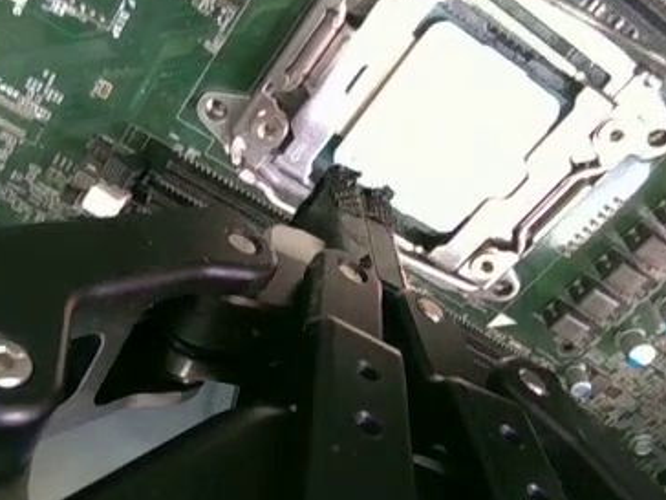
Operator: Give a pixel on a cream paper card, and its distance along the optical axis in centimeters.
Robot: cream paper card not found
Operator: How much distance separates the camera from the silvery cpu cover located at (317, 46)? (Unit: centimeters) Digits only.
Robot: 16.3
Operator: Range to the spot at (332, 178)? (Unit: centimeters) Digits only.
Robot: 16.1
Operator: Camera-wise, the spot at (108, 374) or the spot at (282, 467), which is closer?
Robot: spot at (282, 467)
